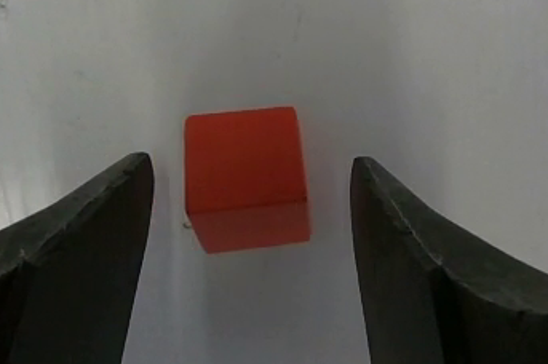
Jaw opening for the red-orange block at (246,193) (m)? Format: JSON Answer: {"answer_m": 0.028}
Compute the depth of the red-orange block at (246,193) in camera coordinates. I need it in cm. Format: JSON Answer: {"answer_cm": 14.6}
